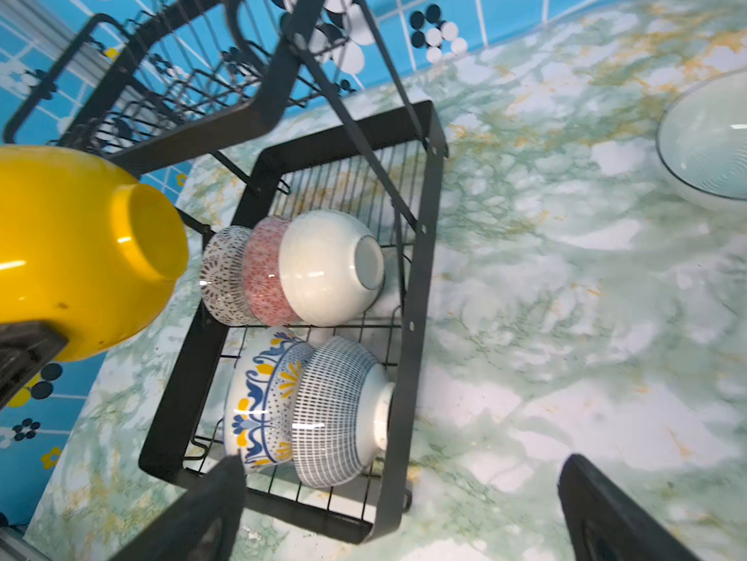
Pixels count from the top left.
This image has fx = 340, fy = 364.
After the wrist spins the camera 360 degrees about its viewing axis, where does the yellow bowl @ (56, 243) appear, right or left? Left.
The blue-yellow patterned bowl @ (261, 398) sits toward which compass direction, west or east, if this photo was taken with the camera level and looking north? West.
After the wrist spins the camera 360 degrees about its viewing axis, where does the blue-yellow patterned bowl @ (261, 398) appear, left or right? Left.
